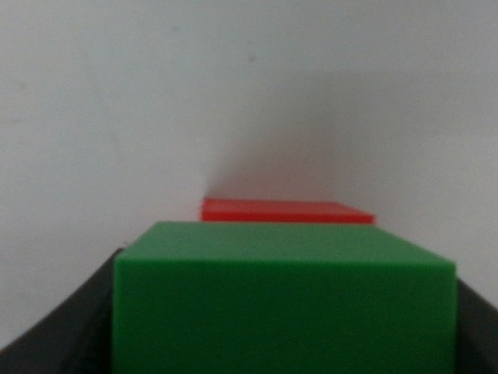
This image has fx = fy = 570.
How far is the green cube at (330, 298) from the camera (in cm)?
9.2
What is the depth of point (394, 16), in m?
0.210
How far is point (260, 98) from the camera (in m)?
0.206
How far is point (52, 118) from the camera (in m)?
0.201
